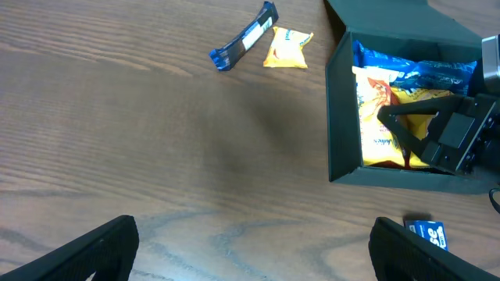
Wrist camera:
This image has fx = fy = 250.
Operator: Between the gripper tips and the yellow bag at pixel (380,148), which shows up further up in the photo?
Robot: In the photo, the yellow bag at pixel (380,148) appears further up.
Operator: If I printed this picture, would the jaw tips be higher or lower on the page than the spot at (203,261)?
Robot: The jaw tips are higher in the picture.
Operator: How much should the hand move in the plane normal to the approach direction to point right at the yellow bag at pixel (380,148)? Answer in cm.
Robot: To line the gripper up with the yellow bag at pixel (380,148) in its own frame, it should move 14.2 cm right and 5.8 cm down.
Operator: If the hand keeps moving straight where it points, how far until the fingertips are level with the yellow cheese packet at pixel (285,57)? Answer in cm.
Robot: Estimated 31.0 cm.
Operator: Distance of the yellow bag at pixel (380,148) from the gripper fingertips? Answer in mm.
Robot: The fingertips are 233 mm from the yellow bag at pixel (380,148).
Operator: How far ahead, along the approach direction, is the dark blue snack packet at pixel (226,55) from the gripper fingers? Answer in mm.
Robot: About 301 mm.
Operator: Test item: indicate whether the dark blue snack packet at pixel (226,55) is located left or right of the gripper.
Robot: I'd say left.
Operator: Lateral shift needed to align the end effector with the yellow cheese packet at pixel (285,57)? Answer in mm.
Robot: Roughly 48 mm right for the yellow cheese packet at pixel (285,57).
